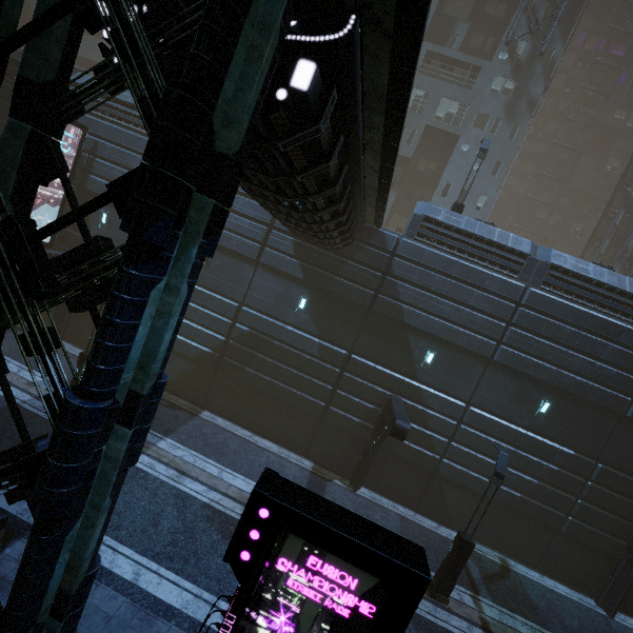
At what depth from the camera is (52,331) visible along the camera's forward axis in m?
3.50

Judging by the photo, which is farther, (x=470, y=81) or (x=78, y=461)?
(x=470, y=81)

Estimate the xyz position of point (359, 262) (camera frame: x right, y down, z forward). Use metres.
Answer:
(2.08, -2.57, 16.28)

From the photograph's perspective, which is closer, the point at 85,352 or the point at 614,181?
the point at 85,352

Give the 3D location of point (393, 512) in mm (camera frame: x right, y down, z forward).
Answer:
(3609, 9201, 15680)

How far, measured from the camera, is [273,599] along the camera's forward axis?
418 cm

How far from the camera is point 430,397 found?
1593 cm

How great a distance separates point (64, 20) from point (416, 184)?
33.3 m

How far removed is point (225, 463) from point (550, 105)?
208 feet

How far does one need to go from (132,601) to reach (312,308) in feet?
40.0

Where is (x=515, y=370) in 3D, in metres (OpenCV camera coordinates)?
(9.05, 2.46, 15.37)

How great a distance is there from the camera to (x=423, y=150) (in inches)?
1304

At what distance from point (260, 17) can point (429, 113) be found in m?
30.3

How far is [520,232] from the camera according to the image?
51038 millimetres

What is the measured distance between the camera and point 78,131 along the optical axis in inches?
706

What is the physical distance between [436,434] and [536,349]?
5.92m

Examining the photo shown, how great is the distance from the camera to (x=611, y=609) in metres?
14.7

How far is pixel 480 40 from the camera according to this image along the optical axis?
105 ft

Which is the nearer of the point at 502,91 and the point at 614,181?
the point at 502,91

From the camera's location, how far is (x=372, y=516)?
48.3 ft

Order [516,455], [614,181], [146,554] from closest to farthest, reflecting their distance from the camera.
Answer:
[146,554]
[516,455]
[614,181]

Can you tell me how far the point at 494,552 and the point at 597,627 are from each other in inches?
160

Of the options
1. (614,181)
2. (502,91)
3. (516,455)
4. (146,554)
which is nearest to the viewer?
(146,554)
